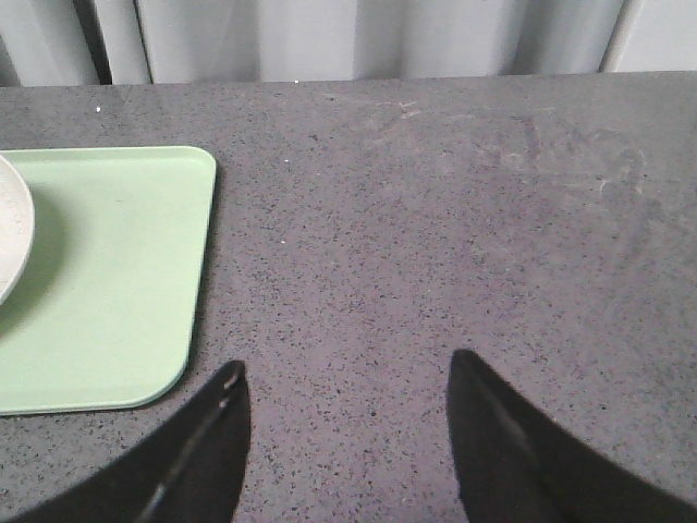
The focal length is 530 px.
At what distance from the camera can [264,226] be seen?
456 mm

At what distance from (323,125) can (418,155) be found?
0.106 m

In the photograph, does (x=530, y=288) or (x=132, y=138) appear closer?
(x=530, y=288)

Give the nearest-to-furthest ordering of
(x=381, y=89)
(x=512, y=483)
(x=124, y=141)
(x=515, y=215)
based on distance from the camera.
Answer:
(x=512, y=483), (x=515, y=215), (x=124, y=141), (x=381, y=89)

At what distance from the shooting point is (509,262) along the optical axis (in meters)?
0.431

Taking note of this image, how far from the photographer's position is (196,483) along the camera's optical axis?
7.8 centimetres

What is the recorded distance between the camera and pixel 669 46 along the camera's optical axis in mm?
625

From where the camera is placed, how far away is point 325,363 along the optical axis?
14.34 inches

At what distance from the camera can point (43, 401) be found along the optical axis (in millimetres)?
339

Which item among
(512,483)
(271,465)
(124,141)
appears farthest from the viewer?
(124,141)

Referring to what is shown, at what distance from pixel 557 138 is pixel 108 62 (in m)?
0.493

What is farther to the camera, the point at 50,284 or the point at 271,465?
the point at 50,284

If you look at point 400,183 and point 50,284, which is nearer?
point 50,284

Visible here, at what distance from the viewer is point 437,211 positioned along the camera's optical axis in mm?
471

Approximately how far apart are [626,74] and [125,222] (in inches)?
22.77

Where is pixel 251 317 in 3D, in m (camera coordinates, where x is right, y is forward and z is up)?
(-0.068, 0.389, -0.050)

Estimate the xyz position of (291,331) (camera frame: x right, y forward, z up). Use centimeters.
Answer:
(-3.8, 38.2, -5.9)

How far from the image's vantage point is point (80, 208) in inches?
18.25

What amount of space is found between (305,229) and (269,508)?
0.222 m

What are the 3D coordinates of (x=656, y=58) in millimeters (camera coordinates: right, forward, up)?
(365, 636, 224)

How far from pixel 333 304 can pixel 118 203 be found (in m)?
0.217

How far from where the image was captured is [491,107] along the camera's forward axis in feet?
1.932

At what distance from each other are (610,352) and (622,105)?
0.339m
